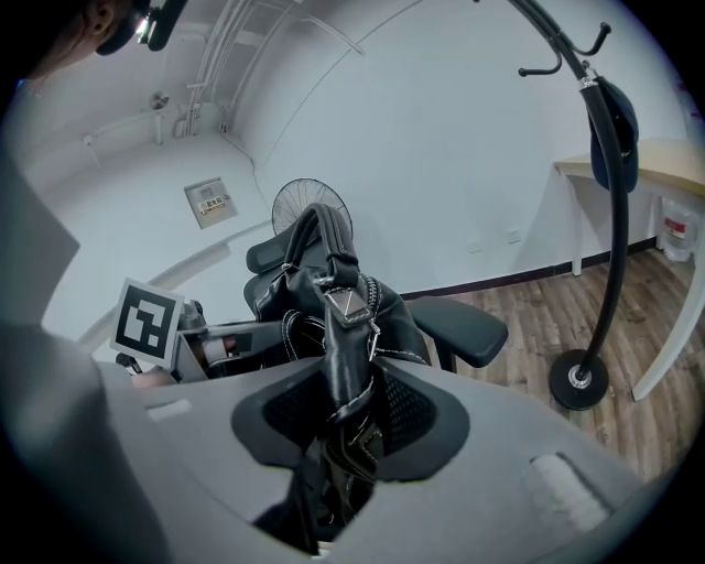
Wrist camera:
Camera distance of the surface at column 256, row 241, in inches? 66.7 inches
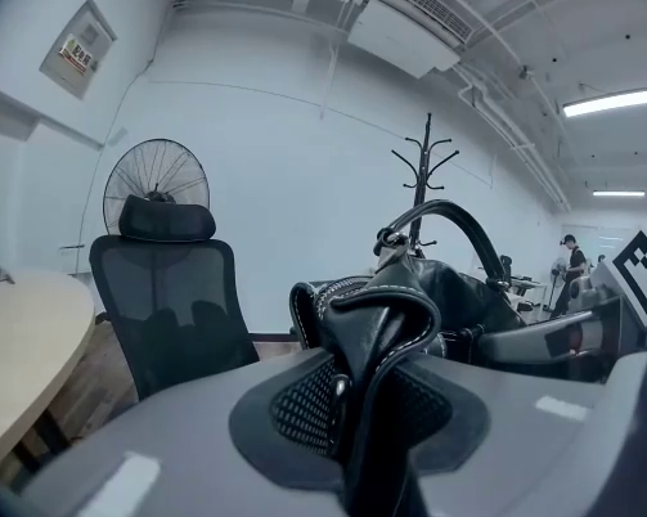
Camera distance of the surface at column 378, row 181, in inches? 64.9 inches
